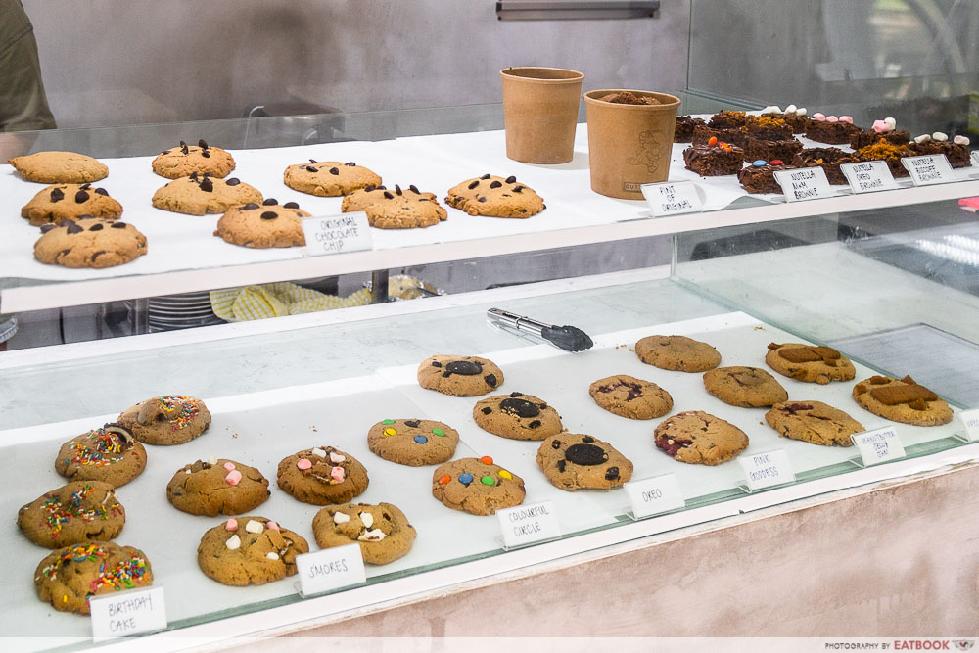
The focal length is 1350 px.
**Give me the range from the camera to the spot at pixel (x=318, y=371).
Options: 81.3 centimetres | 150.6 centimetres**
150.6 centimetres

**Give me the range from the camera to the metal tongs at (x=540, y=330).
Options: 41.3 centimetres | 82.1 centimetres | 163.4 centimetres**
163.4 centimetres

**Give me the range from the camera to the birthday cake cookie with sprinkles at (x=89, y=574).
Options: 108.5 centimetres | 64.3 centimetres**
108.5 centimetres

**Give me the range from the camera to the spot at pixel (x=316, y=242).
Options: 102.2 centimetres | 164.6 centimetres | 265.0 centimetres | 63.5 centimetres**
102.2 centimetres

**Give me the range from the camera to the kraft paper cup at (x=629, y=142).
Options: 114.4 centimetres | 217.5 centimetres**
114.4 centimetres

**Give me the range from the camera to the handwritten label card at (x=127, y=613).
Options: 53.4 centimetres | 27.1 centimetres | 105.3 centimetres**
105.3 centimetres

